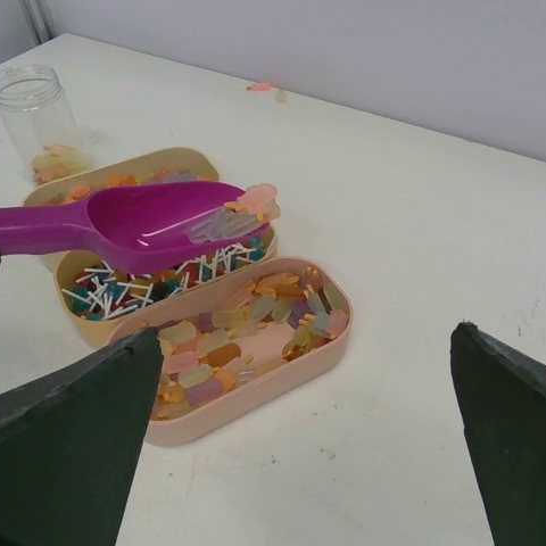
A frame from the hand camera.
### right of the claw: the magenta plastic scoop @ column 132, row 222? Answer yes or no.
no

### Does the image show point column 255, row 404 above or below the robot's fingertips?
below

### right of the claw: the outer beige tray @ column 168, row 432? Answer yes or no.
no

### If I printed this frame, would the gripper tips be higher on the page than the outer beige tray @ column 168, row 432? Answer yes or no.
yes

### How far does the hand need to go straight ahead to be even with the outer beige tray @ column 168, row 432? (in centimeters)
4.9 centimeters

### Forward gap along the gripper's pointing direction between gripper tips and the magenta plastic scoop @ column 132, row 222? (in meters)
0.151 meters

